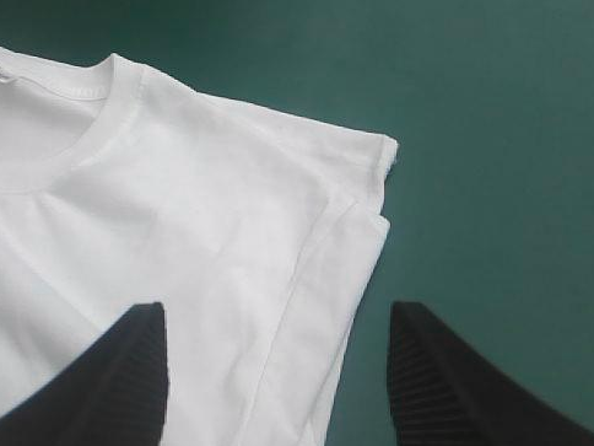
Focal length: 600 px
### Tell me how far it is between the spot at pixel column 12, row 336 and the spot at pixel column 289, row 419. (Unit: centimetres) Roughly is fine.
16

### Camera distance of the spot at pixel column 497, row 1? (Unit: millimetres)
482

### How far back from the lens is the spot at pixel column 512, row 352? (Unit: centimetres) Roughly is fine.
35

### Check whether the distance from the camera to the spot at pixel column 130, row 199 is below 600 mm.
Yes.

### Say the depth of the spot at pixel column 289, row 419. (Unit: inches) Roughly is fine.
13

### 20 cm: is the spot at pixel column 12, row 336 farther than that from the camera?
Yes.

